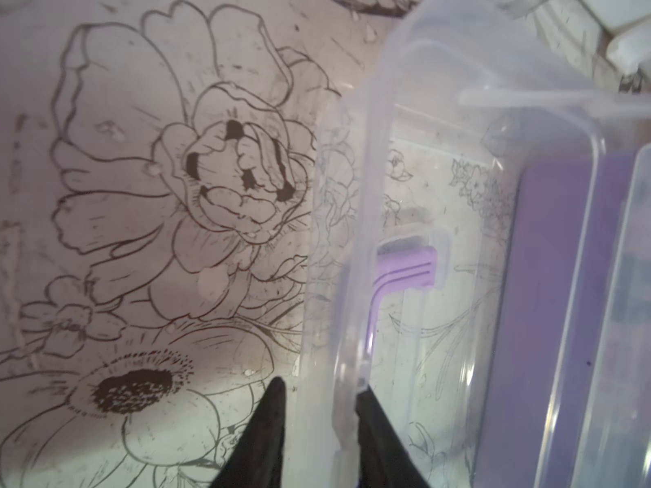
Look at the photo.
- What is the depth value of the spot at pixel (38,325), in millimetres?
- Estimated at 82 millimetres.
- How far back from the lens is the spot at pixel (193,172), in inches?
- Maybe 3.8 inches.
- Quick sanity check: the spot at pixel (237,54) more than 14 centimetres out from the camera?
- No.
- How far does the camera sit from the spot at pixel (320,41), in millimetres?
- The spot at pixel (320,41) sits about 111 millimetres away.
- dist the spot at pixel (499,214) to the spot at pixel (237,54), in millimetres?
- Roughly 174 millimetres in a straight line.
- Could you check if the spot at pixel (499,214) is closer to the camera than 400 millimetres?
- Yes.
